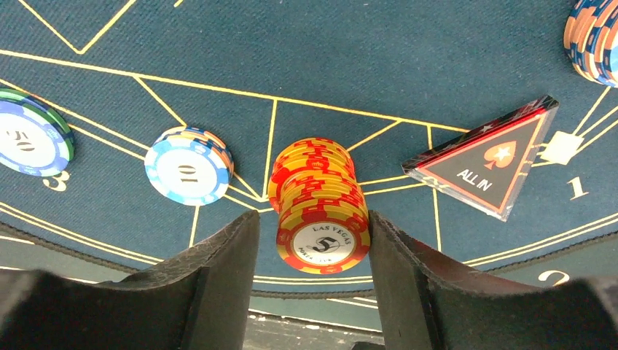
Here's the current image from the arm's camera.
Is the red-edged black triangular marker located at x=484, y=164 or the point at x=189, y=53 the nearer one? point at x=189, y=53
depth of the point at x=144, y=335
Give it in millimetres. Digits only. 52
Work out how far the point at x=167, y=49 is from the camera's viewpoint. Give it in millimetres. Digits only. 127
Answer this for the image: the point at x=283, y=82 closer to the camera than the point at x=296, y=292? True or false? true
